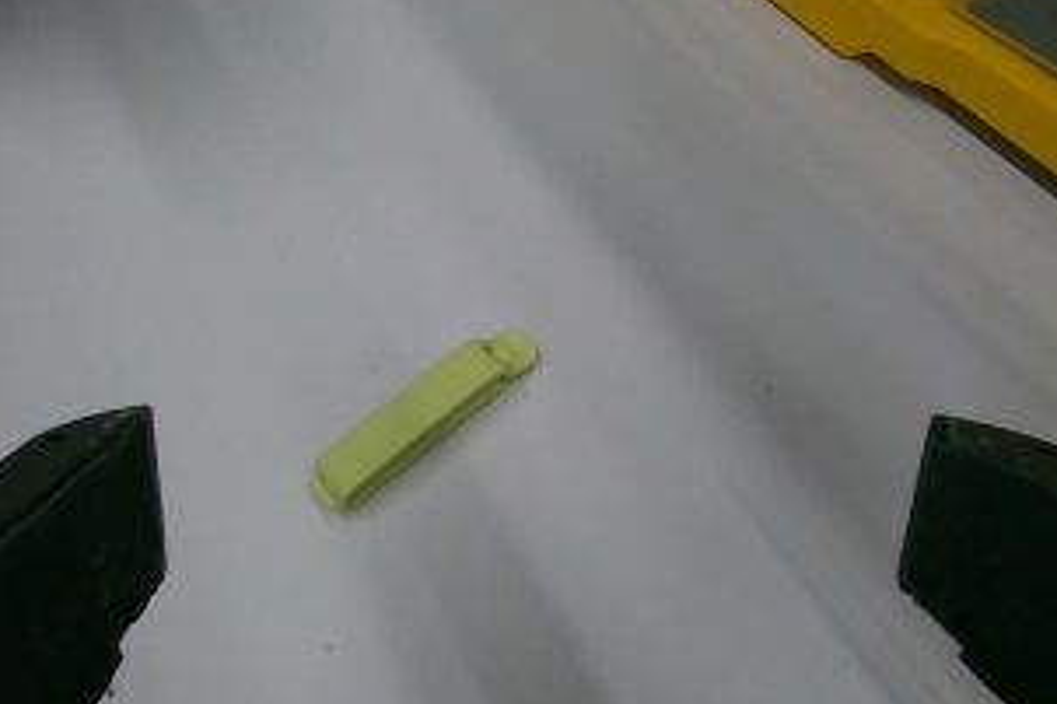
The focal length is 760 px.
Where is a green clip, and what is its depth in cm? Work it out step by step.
Location: (421, 422)
Edge pixels: (319, 495), (522, 334)
Span in pixels = √((522 - 319)² + (495 - 334)²) = 259 px
True span ≈ 6.8 cm
Depth = focal length × true span / span in pixels = 760 × 6.8 / 259 = 20.0 cm
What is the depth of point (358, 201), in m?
0.242
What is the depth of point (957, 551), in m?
0.078
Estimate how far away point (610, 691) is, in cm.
16.5
